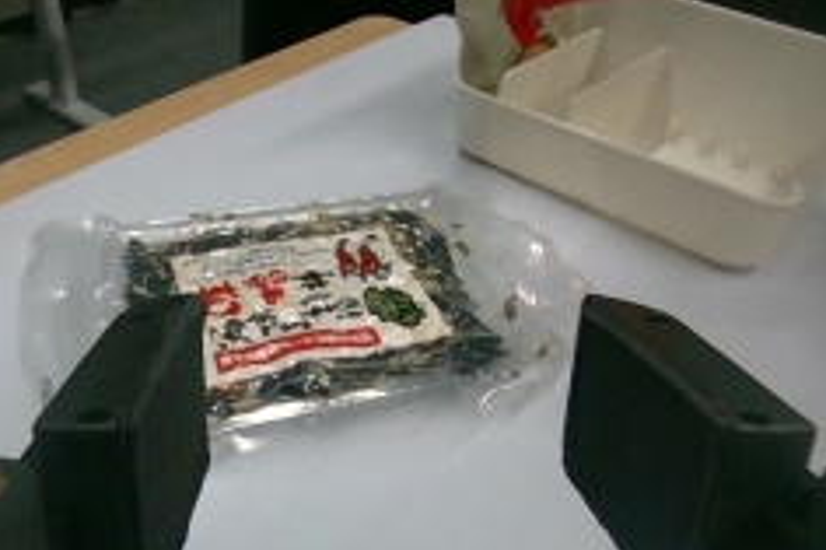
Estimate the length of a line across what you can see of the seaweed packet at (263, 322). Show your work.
Actual span: about 27.6 cm
Endpoints: (26, 344), (584, 293)
Span in the image = sqrt((584 - 26)^2 + (344 - 293)^2) = 560 px
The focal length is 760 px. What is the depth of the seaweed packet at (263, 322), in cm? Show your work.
Depth = focal length * actual span / span in the image = 760 * 27.6 / 560 = 37.5 cm
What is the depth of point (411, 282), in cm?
39.3
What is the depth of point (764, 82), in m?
0.488
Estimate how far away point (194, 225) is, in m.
0.425
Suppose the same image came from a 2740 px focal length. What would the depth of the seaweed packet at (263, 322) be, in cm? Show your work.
Depth = focal length * actual span / span in the image = 2740 * 27.6 / 560 = 135.0 cm
